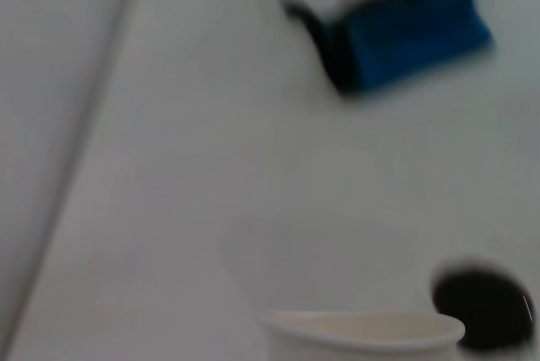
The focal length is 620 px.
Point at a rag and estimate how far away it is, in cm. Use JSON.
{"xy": [403, 28], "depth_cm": 48.0}
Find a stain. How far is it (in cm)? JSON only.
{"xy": [485, 307], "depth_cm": 32.0}
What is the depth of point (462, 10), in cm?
47.6
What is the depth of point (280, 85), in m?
0.514
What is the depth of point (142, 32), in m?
0.663
